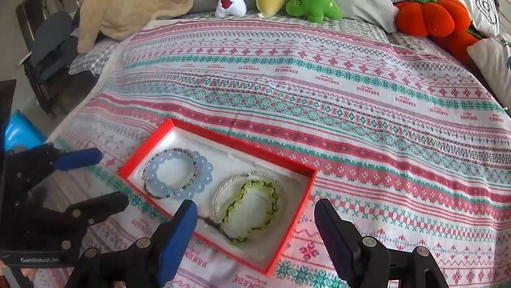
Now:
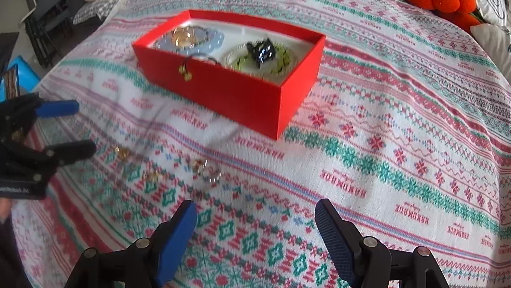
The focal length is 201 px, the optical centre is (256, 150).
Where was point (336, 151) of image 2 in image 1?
[323, 284]
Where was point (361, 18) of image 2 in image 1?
[358, 83]
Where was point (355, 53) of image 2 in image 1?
[352, 150]
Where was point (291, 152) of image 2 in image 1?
out of view
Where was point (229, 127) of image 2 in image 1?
[227, 265]
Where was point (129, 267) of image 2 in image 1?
on the gripper
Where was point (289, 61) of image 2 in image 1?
[279, 206]
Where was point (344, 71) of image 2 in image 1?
[339, 178]
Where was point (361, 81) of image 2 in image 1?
[356, 188]
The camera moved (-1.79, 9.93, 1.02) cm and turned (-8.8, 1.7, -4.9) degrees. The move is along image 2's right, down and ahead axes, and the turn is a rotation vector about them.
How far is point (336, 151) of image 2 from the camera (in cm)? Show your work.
Match in image 1: (323, 284)
Lens distortion: too large to triangulate
Estimated depth ≈ 15.2 cm
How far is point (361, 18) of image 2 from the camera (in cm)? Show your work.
Match in image 1: (358, 83)
Lens distortion: too large to triangulate
Estimated depth ≈ 27.0 cm
